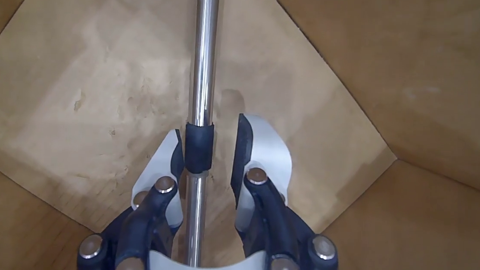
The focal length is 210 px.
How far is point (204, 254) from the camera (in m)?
0.19
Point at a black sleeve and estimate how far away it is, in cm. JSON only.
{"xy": [199, 148], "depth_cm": 14.3}
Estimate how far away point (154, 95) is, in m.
0.15
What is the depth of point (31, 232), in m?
0.14
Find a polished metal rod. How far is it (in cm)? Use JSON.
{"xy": [206, 36], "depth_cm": 13.1}
